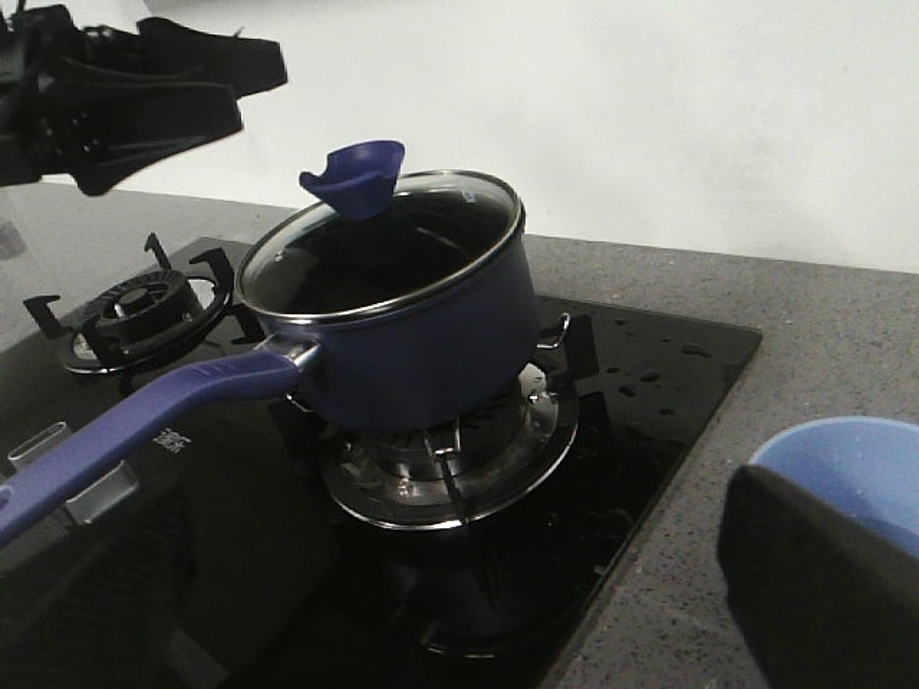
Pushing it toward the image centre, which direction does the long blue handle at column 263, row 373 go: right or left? Right.
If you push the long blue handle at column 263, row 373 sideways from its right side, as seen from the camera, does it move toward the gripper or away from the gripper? Away from the gripper.
